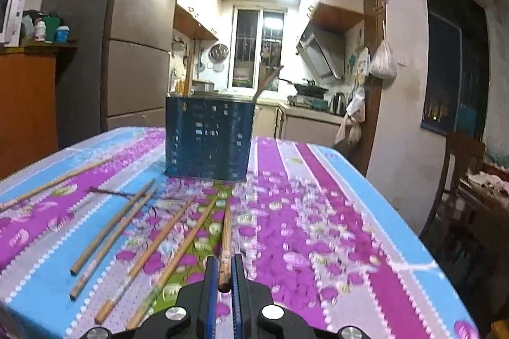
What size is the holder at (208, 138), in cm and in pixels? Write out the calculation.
Actual span ≈ 14.2 cm
Edge pixels: (205, 180), (211, 95)
Span in the image = √((211 − 205)² + (180 − 95)²) = 85 px
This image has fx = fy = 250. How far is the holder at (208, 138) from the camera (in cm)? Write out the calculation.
Depth = focal length × actual span / span in the image = 250 × 14.2 / 85 = 41.8 cm
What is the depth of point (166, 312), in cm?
7.8
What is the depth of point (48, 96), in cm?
84.5
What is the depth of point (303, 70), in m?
3.102
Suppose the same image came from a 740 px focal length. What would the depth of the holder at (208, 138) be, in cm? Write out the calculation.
Depth = focal length × actual span / span in the image = 740 × 14.2 / 85 = 123.6 cm
